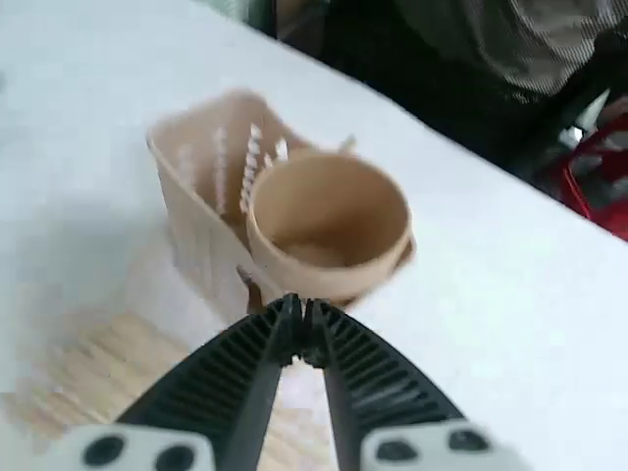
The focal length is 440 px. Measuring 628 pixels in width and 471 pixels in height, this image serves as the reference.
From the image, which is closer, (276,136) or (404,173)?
(276,136)

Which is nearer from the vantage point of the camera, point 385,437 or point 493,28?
point 385,437

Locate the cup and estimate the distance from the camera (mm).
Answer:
(328, 221), 296 mm

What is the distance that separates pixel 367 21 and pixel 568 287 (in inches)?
21.07

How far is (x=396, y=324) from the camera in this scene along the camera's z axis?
1.281 ft

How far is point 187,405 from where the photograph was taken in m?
0.09

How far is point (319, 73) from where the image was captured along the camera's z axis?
53.0cm

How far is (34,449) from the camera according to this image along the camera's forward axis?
29.9cm

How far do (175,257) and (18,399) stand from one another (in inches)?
5.74

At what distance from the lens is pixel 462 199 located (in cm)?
47.1

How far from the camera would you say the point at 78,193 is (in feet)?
1.35

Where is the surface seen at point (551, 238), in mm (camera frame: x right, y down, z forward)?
(254, 10, 468)

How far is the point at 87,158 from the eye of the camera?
433 mm

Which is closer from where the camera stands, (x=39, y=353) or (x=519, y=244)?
(x=39, y=353)

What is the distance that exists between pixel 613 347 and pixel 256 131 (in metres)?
0.39

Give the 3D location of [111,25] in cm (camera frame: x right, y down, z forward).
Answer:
(-22.6, -23.4, 51.4)

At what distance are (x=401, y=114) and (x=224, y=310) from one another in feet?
1.03

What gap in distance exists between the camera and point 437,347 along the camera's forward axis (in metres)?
0.39
